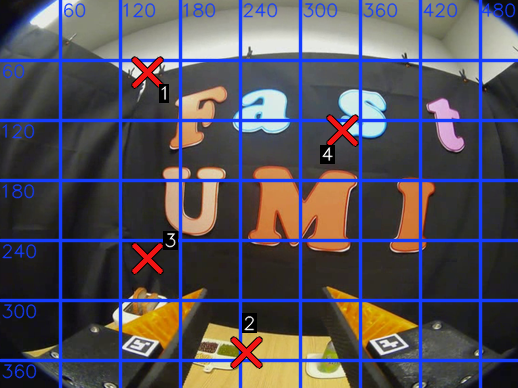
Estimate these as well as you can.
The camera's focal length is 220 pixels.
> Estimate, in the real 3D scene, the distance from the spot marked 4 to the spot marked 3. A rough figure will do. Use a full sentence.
A string stretched from the spot marked 4 to the spot marked 3 would measure 1.04 metres.
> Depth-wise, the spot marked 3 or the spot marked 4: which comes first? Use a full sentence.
Between the spot marked 3 and the spot marked 4, the one that comes first in depth is the spot marked 4.
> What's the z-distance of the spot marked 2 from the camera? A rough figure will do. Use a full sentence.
The spot marked 2 lies at roughly 0.53 metres from the camera.
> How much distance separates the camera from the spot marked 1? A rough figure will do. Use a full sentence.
Seen from the camera, the spot marked 1 lies at a depth of 1.07 metres.
